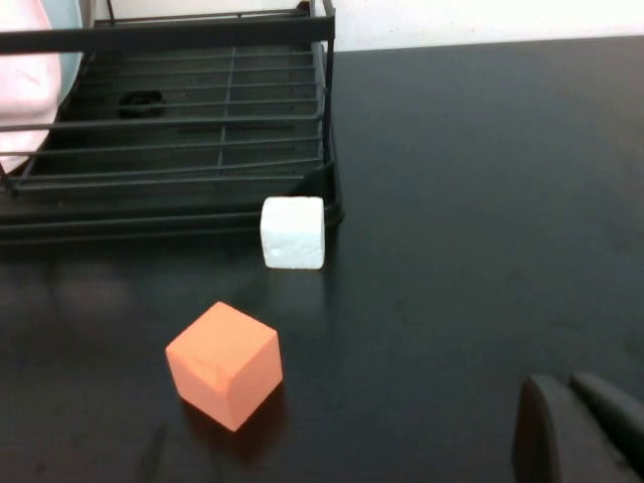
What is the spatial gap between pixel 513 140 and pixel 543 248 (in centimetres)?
12.6

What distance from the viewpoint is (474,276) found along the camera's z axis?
0.36 metres

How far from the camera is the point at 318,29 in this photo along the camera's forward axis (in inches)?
13.27

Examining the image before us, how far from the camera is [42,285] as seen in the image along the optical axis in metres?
0.36

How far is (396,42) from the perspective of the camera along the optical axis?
64.3 cm

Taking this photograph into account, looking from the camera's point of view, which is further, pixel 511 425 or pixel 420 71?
pixel 420 71

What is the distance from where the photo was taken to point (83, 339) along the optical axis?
0.33m

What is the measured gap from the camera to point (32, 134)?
16.73 inches

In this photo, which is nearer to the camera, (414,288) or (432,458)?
(432,458)

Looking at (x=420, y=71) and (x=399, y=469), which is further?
(x=420, y=71)

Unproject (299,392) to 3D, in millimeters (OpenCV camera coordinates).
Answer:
(-10, 69, 304)

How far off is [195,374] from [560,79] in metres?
0.44

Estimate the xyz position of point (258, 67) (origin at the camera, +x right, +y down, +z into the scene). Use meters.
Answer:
(-0.057, -0.172, 0.564)

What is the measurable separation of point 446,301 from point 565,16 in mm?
437

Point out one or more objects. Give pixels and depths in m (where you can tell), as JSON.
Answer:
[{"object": "rack", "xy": [201, 111]}, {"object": "white cube", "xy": [293, 232], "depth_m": 0.368}]

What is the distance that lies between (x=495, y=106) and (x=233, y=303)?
0.30m

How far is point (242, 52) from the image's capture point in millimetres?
593

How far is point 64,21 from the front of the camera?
16.55 inches
